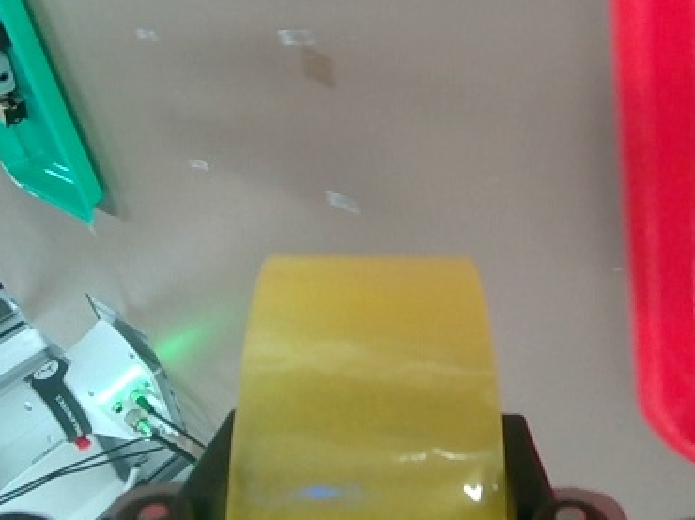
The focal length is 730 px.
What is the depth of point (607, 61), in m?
0.349
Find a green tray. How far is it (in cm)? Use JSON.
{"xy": [44, 164], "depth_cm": 99.0}
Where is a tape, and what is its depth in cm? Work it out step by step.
Position in the image: (365, 498)
Endpoints: (233, 445), (502, 445)
Span in the image = 502 - 233 = 269 px
Actual span ≈ 4.9 cm
Distance = focal length × actual span / span in the image = 730 × 4.9 / 269 = 13.3 cm
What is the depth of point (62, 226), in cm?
110.6
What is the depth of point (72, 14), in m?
0.717
